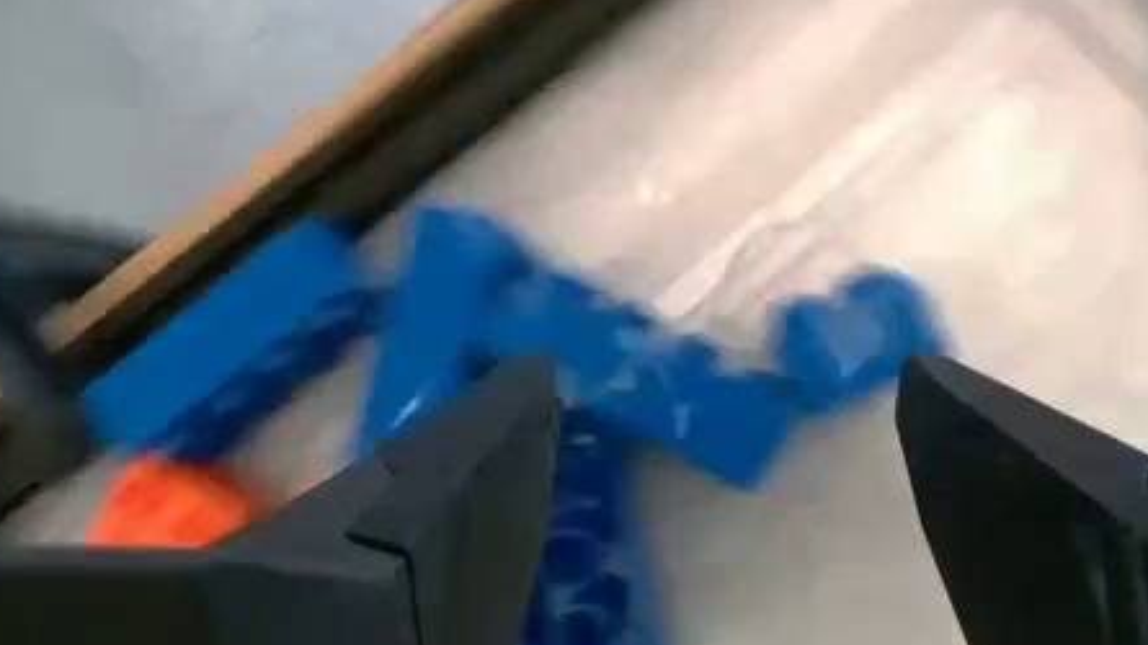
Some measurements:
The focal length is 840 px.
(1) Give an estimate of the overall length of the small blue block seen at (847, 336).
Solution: 3.3 cm.
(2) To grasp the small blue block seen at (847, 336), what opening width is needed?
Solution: 2.0 cm.
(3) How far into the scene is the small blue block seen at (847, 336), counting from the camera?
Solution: 16.5 cm.
